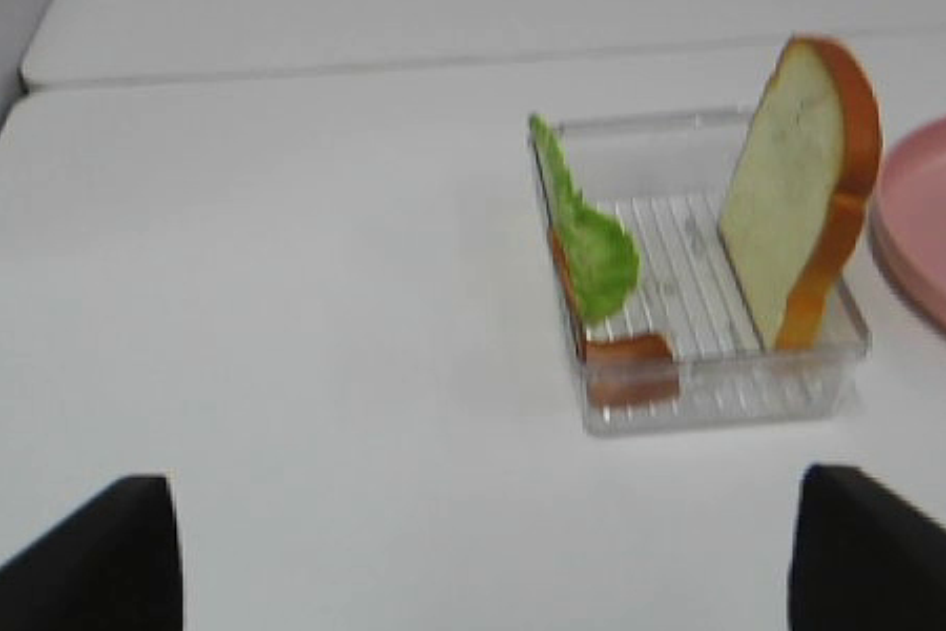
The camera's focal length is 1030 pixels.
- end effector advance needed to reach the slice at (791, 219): 36.6 cm
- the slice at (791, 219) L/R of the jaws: Right
